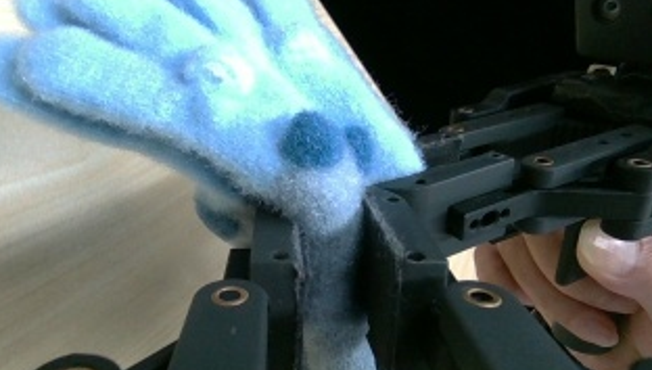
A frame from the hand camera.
point (233,78) z distance from camera (mm)	88
camera range to point (47,59) (mm)	74
closer one (point (74,226), point (506,72))	point (74,226)
point (224,107) depth value (mm)	85
point (78,101) camera distance (mm)	75
point (458,132) depth (from camera) (mm)	159
